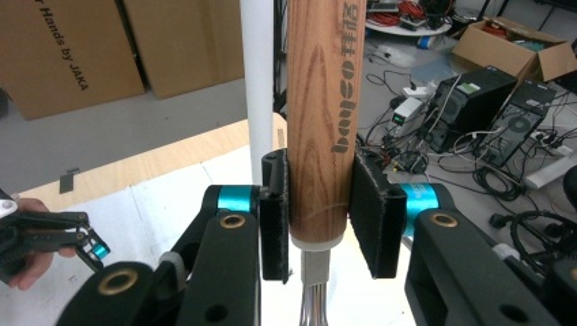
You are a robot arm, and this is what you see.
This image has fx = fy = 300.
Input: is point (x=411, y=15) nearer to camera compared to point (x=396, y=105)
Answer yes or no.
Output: no
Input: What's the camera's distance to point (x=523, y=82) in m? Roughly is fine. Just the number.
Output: 1.4
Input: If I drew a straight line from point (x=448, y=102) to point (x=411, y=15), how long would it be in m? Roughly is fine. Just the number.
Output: 1.3
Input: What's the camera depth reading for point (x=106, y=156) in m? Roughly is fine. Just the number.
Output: 1.5
